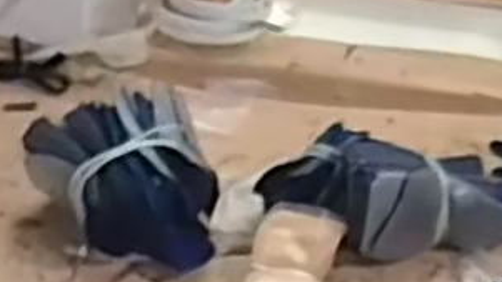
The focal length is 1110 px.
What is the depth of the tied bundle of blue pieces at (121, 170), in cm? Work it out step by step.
Edge pixels: (29, 177), (217, 177)
True span ≈ 12.5 cm
Span in the image = 217 − 29 = 188 px
Distance from the camera = focal length × true span ÷ span in the image = 1110 × 12.5 ÷ 188 = 73.8 cm
